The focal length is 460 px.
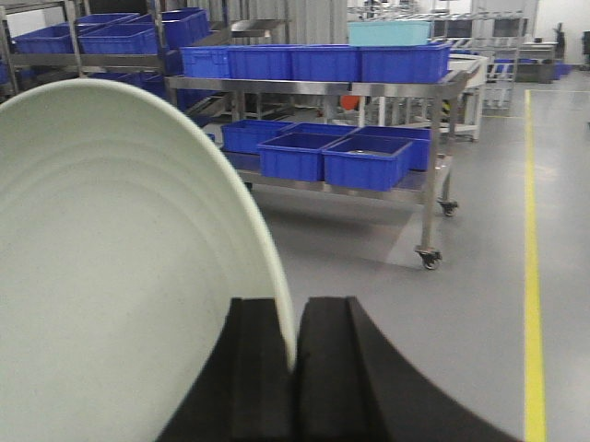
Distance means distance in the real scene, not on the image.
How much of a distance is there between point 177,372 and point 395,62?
6.343 feet

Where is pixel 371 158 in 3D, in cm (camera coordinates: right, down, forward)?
(34.4, -21.0, 202.3)

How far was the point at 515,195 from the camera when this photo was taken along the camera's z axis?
2.93m

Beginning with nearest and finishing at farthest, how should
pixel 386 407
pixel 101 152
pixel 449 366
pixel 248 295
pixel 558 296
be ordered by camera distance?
pixel 386 407 → pixel 248 295 → pixel 101 152 → pixel 449 366 → pixel 558 296

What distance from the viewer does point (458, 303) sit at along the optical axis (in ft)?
6.33

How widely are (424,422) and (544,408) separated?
1.66 metres

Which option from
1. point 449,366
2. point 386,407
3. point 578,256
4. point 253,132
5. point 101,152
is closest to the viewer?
point 386,407

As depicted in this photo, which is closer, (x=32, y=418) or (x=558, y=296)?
(x=32, y=418)

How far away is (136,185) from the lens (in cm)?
16.8

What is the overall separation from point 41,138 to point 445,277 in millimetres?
2124

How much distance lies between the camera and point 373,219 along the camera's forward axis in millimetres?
2687

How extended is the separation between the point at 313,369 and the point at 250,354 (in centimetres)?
1.3

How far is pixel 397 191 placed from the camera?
204.3 cm

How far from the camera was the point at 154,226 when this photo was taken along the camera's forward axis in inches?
6.53

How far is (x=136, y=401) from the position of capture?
16.2cm

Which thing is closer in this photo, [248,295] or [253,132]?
[248,295]

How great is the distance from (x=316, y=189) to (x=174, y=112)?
203.3 cm

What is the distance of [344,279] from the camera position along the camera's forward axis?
2.13 meters

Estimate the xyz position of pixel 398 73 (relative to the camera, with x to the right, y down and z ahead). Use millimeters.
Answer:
(442, -560, 1924)

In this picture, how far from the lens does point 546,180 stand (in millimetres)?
3201

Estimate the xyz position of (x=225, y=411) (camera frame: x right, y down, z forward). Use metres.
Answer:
(-0.011, 0.033, 0.074)

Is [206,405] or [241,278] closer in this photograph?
[206,405]

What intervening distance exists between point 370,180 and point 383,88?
0.40 m
